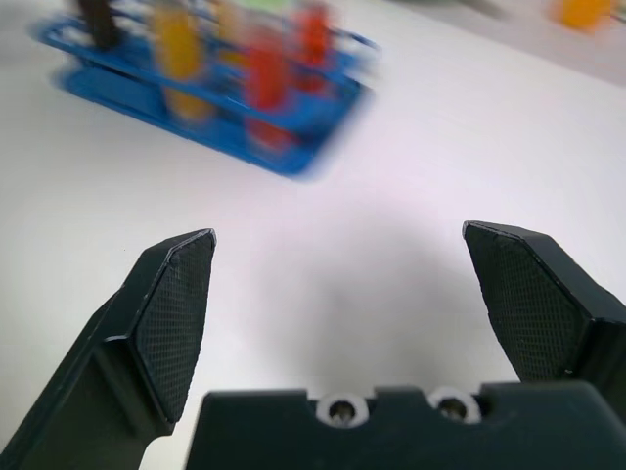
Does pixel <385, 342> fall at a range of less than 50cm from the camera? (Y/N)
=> Y.
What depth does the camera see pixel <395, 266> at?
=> Approximately 21.5cm.
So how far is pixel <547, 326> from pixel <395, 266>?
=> Approximately 14.5cm.
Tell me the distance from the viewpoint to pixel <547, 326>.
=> Approximately 7.0cm.
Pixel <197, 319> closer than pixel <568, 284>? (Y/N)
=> N.
